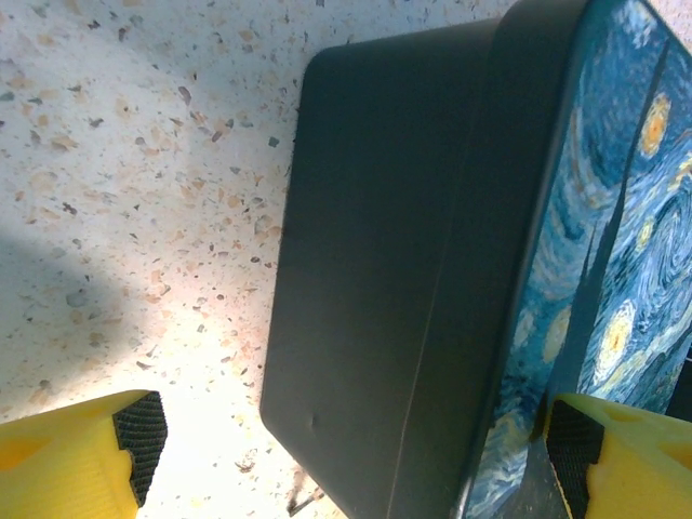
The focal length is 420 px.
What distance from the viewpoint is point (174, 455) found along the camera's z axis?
0.121 m

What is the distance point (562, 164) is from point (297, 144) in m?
0.073

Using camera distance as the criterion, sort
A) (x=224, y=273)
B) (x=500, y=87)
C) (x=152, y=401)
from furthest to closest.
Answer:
(x=224, y=273), (x=152, y=401), (x=500, y=87)

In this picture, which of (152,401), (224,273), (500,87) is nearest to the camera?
(500,87)

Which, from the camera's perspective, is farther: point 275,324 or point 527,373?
point 275,324

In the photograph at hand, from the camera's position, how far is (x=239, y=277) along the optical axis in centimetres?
11.9

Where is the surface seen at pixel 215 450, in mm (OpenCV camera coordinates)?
(-40, 59, 129)

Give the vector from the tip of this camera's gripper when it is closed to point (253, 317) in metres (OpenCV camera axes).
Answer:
(-0.029, -0.017, 0.033)

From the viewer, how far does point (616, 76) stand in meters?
0.066

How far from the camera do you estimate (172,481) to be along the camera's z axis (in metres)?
0.123

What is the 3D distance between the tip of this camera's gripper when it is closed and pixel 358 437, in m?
0.007

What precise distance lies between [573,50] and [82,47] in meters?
0.090

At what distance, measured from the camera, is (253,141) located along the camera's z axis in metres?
0.112

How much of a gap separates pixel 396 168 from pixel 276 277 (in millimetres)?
56

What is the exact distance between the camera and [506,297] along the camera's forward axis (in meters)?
0.066

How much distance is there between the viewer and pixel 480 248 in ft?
0.231

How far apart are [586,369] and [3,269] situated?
12.6cm

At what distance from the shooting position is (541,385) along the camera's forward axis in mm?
79

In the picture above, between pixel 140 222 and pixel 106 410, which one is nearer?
pixel 106 410

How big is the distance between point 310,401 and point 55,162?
8.1 cm

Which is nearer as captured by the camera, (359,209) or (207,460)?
(359,209)

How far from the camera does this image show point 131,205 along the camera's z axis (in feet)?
0.318

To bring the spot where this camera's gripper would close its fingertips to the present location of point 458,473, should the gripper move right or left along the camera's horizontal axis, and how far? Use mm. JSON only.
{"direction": "right", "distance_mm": 18}

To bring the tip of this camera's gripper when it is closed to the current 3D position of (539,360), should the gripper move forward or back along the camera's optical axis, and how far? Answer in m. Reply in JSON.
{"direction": "back", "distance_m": 0.017}

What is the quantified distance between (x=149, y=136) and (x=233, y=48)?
0.098ft

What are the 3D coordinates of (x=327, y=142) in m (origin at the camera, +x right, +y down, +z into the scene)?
(-0.005, -0.029, 0.106)

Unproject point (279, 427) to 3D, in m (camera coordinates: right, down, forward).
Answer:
(-0.020, 0.050, 0.125)
